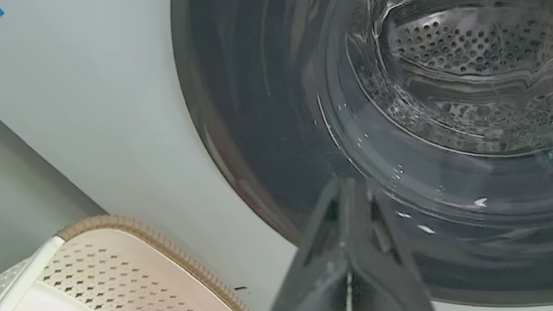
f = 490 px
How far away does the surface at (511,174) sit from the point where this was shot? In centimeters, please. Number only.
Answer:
44.4
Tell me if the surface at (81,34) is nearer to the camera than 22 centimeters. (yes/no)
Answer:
No.
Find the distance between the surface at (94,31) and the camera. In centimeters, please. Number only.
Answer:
44.3
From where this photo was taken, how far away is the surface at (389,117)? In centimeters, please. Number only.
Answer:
44.7
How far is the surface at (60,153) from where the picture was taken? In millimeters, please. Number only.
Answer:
540
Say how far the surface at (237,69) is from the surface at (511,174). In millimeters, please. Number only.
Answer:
275
